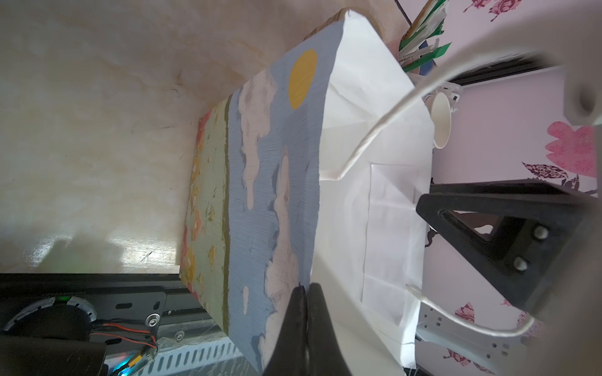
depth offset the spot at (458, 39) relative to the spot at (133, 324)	43.3 centimeters
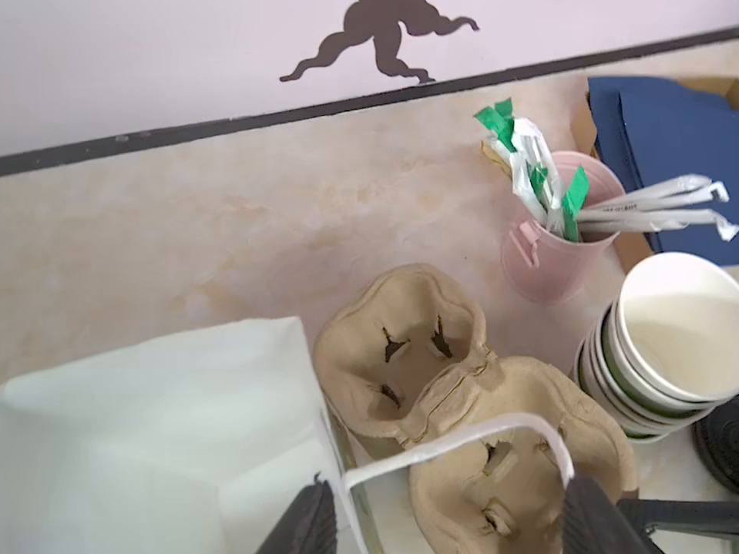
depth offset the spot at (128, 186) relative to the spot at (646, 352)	29.0 centimeters
